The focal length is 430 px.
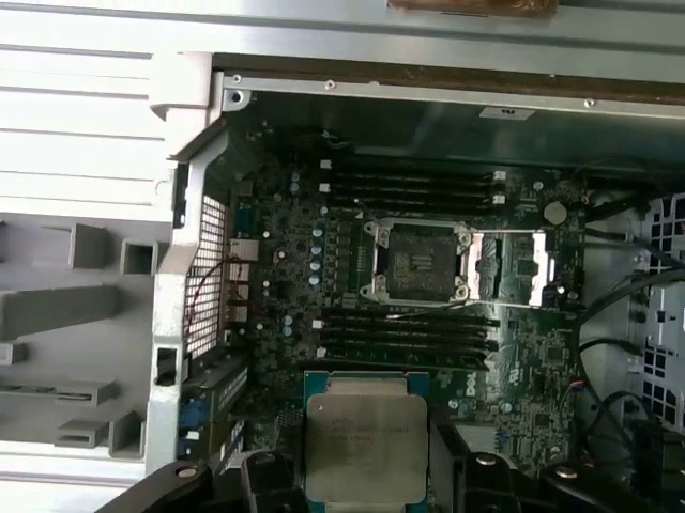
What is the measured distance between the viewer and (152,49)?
0.397m

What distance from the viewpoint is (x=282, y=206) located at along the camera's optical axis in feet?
1.218

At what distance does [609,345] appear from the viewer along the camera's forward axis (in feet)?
1.250

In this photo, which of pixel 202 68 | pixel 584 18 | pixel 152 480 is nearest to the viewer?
pixel 152 480

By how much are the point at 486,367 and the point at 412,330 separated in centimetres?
7.1

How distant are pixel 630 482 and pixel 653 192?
0.810ft

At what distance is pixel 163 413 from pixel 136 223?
224 mm

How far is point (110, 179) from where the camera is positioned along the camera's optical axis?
395 millimetres

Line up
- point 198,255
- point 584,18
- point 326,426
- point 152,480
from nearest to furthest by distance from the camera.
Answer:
point 152,480
point 326,426
point 198,255
point 584,18

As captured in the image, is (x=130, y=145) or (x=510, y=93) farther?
(x=130, y=145)

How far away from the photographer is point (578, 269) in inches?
14.57

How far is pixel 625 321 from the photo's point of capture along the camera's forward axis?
0.382m

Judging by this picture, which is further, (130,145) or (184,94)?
(130,145)

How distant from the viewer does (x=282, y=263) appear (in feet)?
1.212

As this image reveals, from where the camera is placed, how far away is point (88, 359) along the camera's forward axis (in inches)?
15.10

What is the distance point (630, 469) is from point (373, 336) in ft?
0.788

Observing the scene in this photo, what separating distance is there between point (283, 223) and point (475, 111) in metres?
0.188

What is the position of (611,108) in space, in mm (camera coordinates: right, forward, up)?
(144, 223, 81)

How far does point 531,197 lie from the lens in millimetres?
371

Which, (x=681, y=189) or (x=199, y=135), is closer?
(x=199, y=135)

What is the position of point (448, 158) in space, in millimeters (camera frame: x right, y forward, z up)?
(93, 365, 88)

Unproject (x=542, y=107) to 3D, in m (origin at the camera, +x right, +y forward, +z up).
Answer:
(0.107, 0.223, 0.081)

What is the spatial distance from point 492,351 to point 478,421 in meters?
0.063
